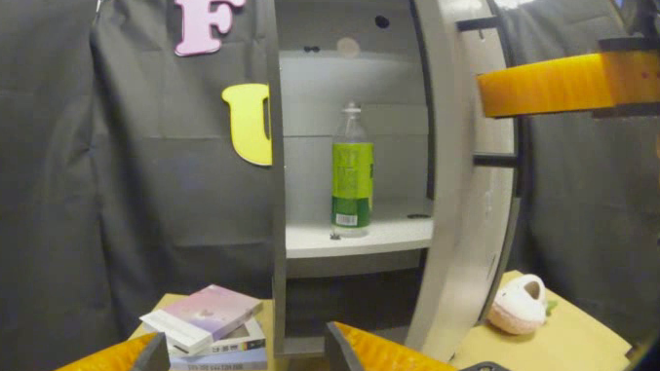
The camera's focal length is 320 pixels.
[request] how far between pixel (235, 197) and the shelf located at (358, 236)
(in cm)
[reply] roughly 64.7 centimeters
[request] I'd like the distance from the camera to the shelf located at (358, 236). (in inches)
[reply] roughly 19.1 inches
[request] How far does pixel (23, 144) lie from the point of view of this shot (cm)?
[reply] roughly 56.9 centimeters
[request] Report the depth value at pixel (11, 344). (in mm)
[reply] roughly 424 millimeters
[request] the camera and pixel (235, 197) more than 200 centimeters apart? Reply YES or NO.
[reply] NO
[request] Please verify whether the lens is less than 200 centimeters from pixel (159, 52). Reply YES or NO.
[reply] YES
